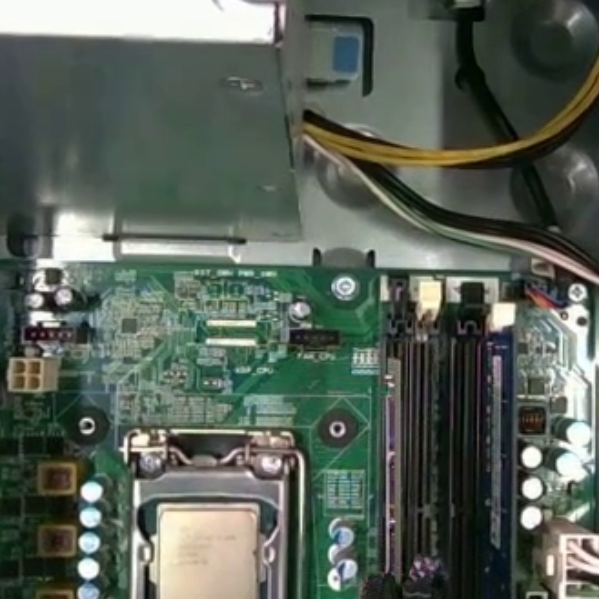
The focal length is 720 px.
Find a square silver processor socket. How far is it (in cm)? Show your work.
Position in the image: (204, 541)
Edge pixels: (155, 558), (259, 558)
Span in the image = 259 - 155 = 104 px
Actual span: about 3.0 cm
Depth = focal length * actual span / span in the image = 720 * 3.0 / 104 = 20.8 cm
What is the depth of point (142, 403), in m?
0.218
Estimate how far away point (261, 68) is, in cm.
9.0
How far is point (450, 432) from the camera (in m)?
0.218
